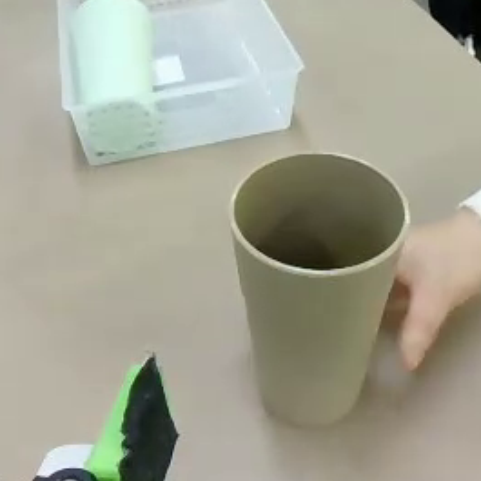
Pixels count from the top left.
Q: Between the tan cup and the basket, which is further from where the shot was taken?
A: It's the basket.
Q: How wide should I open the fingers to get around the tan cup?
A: That'd be about 0.07 m.
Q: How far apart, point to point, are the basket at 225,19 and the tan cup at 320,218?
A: About 0.50 m.
